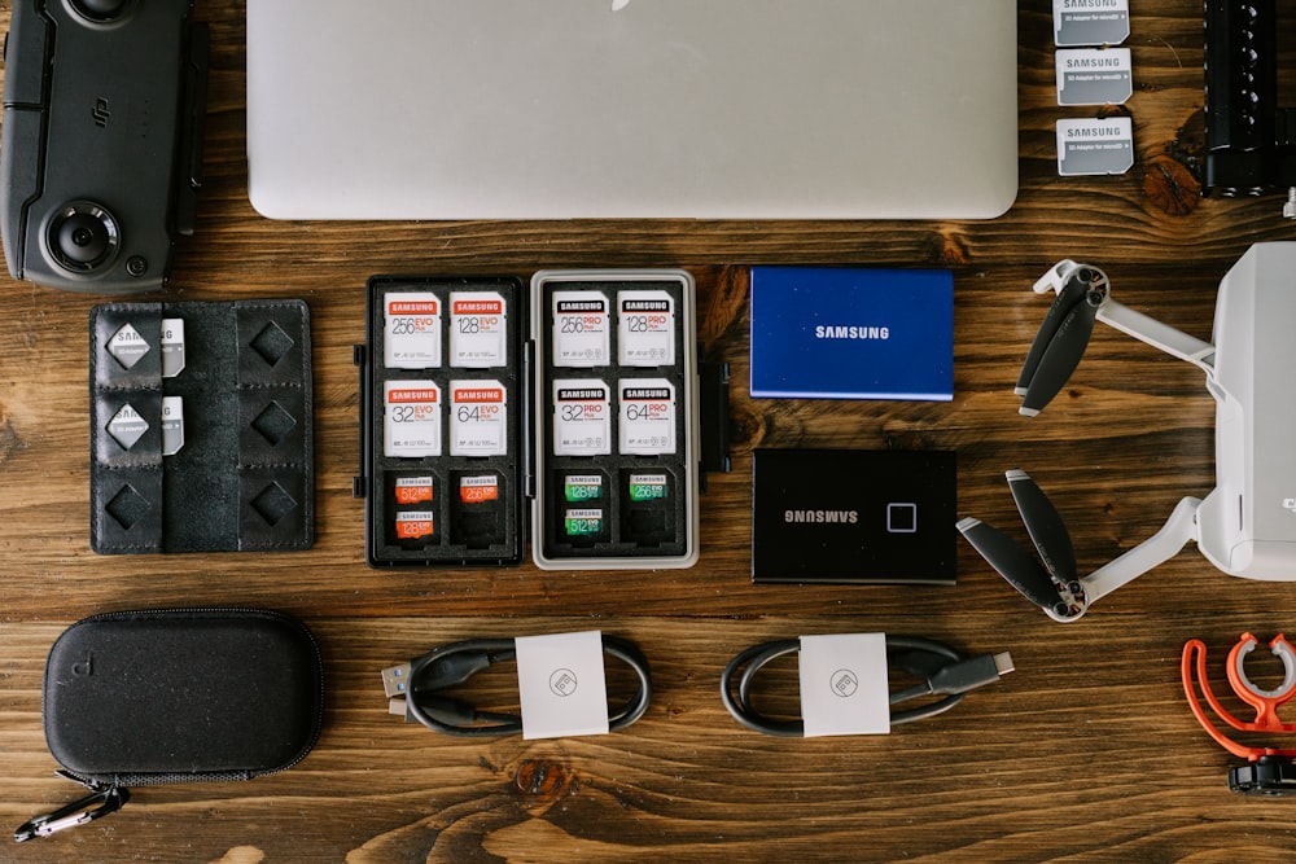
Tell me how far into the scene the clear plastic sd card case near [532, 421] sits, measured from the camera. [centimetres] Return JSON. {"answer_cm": 54.1}
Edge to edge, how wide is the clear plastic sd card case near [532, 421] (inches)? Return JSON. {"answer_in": 5.5}
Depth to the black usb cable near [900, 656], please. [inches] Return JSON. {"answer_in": 21.8}
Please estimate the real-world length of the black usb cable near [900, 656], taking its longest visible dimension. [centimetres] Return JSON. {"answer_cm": 12.2}
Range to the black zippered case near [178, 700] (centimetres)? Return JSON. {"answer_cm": 53.9}
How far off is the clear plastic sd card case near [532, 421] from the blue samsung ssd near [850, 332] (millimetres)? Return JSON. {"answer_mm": 139}
